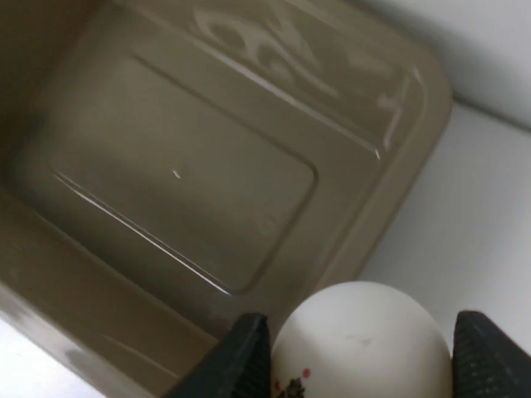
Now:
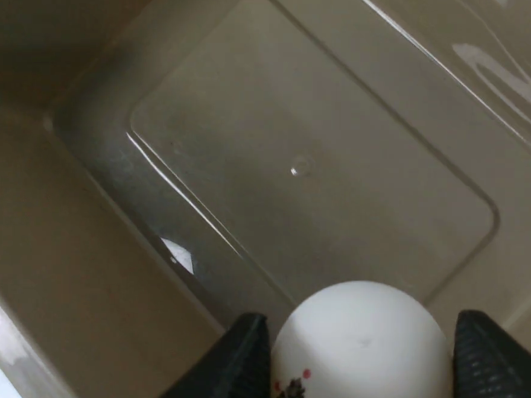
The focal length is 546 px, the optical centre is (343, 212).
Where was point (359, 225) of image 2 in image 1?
[227, 199]
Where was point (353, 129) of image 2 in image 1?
[212, 136]
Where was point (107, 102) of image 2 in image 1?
[33, 155]
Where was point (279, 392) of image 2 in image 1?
on the gripper
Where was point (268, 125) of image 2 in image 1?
[152, 145]
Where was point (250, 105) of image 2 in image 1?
[137, 134]
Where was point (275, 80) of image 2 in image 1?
[152, 114]
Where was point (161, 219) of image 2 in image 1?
[86, 227]
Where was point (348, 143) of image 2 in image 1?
[210, 146]
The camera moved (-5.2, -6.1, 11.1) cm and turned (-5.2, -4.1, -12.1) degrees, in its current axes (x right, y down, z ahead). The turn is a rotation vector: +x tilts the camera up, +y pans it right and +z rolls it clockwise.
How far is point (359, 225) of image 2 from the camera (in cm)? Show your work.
Same point in image 1: (227, 199)
Lens distortion: small
Corrected for the turn = (227, 199) rotated by (5.2, 4.1, 12.1) degrees = (277, 130)
Parallax in y = 130 - 225 = -95 px
Pixels from centre = 130 - 212 = -82 px
Depth = (focal length · move down - pixels from centre · move ahead) / parallax = (546 · (-6.1) - (-82) · 11.1) / (-95) = (-3330.6 - (-910.2)) / (-95) = -2420.4 / (-95) = 25.5 cm
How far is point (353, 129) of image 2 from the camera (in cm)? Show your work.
Same point in image 1: (212, 136)
Lens distortion: small
Corrected for the turn = (212, 136) rotated by (5.2, 4.1, 12.1) degrees = (274, 64)
Parallax in x = 274 - 353 = -79 px
Pixels from centre = 274 - 343 = -69 px
Depth = (focal length · move right - pixels from centre · move ahead) / parallax = (546 · (-5.2) - (-69) · 11.1) / (-79) = (-2839.2 - (-765.9)) / (-79) = -2073.3 / (-79) = 26.2 cm
